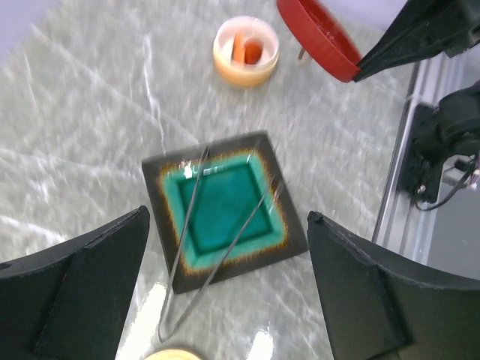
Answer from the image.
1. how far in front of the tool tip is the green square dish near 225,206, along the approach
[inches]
approx. 7.1 inches
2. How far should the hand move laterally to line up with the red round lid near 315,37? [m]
right: 0.069 metres
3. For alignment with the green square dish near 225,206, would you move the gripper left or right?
left
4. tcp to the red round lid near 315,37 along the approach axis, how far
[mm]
approx. 173 millimetres
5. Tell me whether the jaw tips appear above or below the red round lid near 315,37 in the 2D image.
below
